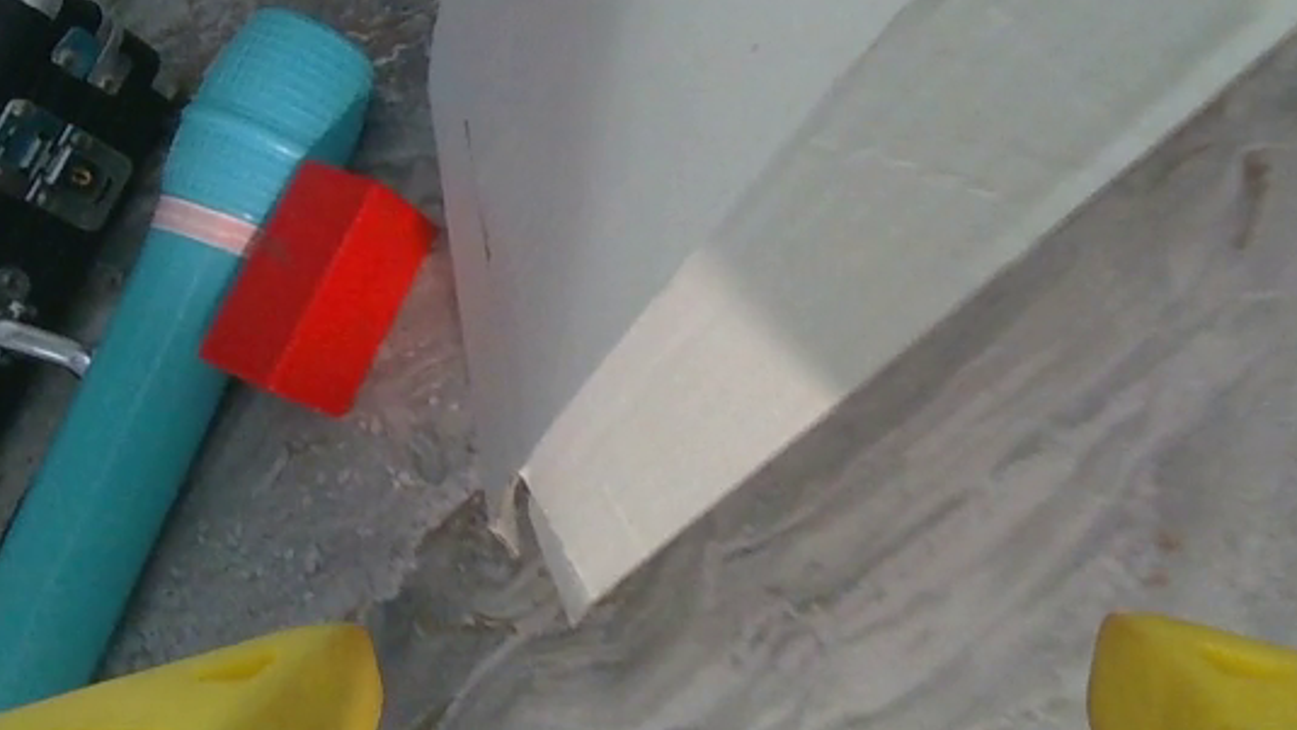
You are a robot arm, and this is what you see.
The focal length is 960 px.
At full length, the red block measures close to 5.8 centimeters.
The breadth of the red block is about 4.0 centimeters.
The camera is separated from the red block by 24.0 centimeters.
The teal tube appears at a camera distance of 25.7 centimeters.
